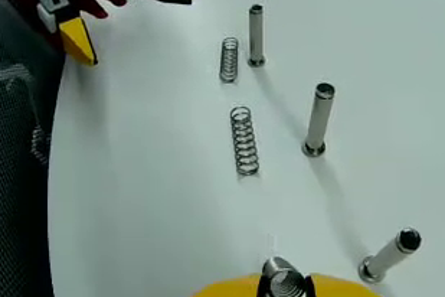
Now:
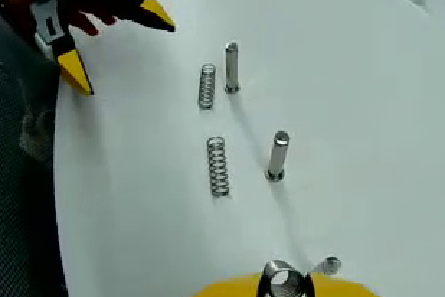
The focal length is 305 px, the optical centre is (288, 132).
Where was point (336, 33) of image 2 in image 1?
[362, 12]
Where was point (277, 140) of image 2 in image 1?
[319, 94]
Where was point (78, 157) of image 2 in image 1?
[78, 138]
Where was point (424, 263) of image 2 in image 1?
out of view
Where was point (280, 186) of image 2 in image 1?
[320, 162]
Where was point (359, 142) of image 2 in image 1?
[403, 113]
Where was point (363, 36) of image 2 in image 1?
[391, 15]
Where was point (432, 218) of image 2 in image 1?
out of view
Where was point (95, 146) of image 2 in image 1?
[98, 125]
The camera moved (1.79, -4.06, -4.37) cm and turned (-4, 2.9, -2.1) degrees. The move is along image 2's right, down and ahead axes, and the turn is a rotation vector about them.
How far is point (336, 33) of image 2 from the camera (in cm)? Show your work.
In image 1: (362, 12)
Lens distortion: too large to triangulate
Depth: about 39.8 cm
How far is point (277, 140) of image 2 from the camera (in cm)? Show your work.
In image 1: (319, 94)
Lens distortion: small
With the camera's turn undone = (319, 94) rotated by (4, -2.9, 2.1) degrees = (305, 73)
Parallax in y = 73 - 140 = -67 px
Pixels from centre = 73 - 132 = -59 px
Depth = (focal length * move down - pixels from centre * move ahead) / parallax = (305 * (-4.06) - (-59) * (-4.37)) / (-67) = (-1238.3 - 257.83) / (-67) = -1496.13 / (-67) = 22.3 cm
